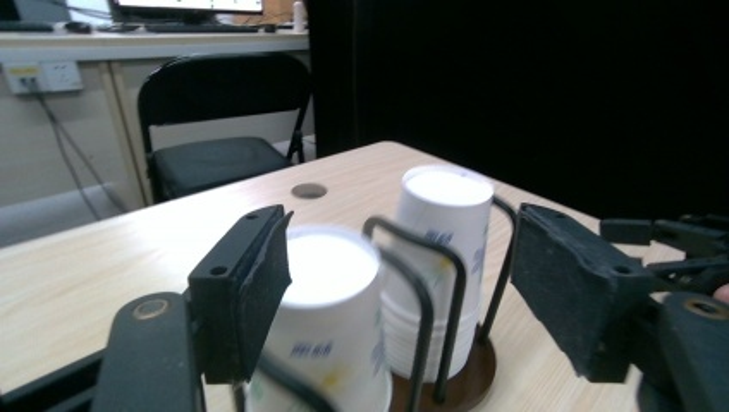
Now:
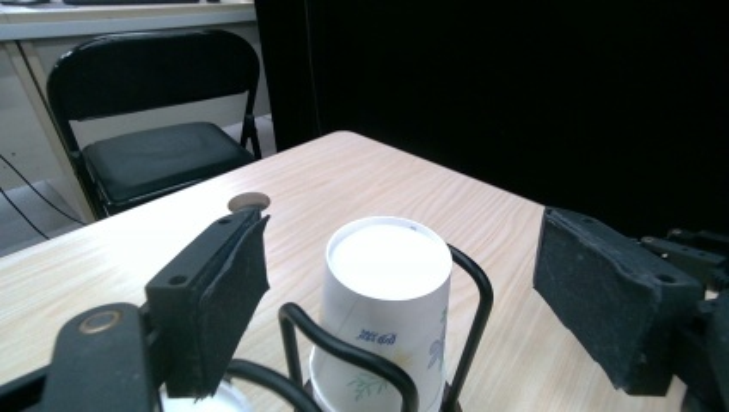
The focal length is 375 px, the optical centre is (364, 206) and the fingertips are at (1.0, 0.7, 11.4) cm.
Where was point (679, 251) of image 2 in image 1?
[688, 229]
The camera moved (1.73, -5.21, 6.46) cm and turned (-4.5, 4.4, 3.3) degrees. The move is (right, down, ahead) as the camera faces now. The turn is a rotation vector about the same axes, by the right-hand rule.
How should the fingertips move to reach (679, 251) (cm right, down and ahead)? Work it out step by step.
Match in image 1: (688, 229)
Lens distortion: small
With the camera's turn undone = (688, 229) rotated by (4.5, -4.4, -3.3) degrees = (641, 182)
Shift in y = 182 - 251 = -69 px
Pixels from centre = 182 - 206 = -24 px
Depth = (focal length * move down - pixels from centre * move ahead) / shift = (375 * (-5.21) - (-24) * 6.46) / (-69) = (-1953.75 - (-155.04)) / (-69) = -1798.71 / (-69) = 26.1 cm
Right of the camera ~ 22.2 cm
Down from the camera ~ 3.2 cm
Offset = (right, down, depth) - fingertips = (22.2, 3.2, 26.1) - (1.0, 0.7, 11.4) = (21.2, 2.5, 14.7) cm
Would closing now pinch that exact spot? no
